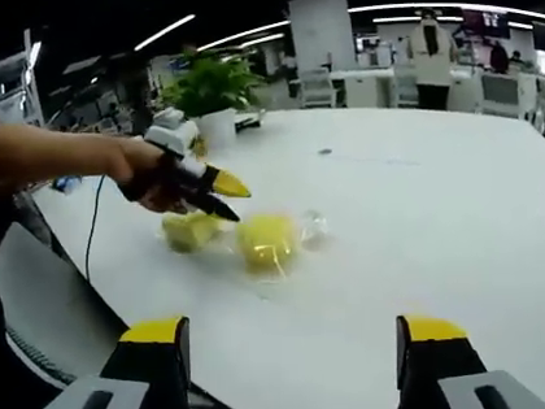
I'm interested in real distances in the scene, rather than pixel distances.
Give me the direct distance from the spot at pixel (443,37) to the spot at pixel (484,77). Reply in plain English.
Straight line: 1.9 ft.
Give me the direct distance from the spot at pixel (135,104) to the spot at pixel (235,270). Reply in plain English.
Straight line: 18.4 ft.
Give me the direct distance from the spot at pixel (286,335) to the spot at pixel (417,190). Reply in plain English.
Straight line: 1.2 ft.
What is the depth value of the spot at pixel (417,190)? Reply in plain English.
Looks like 1.5 ft.
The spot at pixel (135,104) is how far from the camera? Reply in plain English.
I'd say 15.8 ft.
